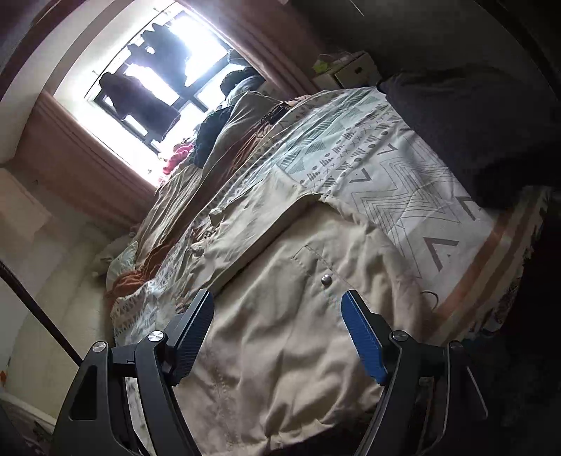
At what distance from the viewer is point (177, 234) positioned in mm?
1024

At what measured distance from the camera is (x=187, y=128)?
2.152m

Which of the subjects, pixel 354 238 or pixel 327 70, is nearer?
pixel 354 238

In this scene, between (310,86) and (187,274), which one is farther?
(310,86)

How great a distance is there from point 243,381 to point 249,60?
1816 millimetres

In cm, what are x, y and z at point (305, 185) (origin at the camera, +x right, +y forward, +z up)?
(5.9, 45.6, 11.4)

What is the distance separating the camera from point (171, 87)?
1469mm

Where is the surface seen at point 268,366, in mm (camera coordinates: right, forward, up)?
(-12, 233, -155)

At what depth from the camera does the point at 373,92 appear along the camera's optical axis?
55.6 centimetres

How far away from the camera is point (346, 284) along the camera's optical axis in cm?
23.7

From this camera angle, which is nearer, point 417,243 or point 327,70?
point 417,243

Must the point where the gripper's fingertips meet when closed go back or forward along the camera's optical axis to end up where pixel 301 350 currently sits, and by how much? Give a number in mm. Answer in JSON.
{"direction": "forward", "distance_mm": 92}

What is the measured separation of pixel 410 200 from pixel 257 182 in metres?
0.517

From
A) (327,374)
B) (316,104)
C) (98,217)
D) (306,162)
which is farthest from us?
(98,217)

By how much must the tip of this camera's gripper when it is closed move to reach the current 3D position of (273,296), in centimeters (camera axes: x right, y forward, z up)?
(-0.7, 18.4, -4.9)

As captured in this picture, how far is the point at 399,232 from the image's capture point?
0.227 metres

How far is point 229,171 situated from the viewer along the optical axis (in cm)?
100.8

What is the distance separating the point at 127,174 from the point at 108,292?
3.065 feet

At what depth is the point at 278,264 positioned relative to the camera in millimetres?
349

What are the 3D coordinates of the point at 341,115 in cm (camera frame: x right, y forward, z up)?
(19.7, 58.1, 38.1)

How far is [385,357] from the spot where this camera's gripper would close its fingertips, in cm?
7.5

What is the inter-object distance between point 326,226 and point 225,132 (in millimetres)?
1024

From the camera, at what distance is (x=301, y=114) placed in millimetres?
815

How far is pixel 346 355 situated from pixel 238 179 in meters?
0.796

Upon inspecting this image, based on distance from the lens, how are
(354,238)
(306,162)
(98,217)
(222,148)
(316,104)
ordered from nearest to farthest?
(354,238)
(306,162)
(316,104)
(222,148)
(98,217)

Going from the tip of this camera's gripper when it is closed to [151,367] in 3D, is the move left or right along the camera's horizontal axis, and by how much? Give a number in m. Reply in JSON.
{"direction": "left", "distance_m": 0.044}

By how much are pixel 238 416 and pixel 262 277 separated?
8.76 inches
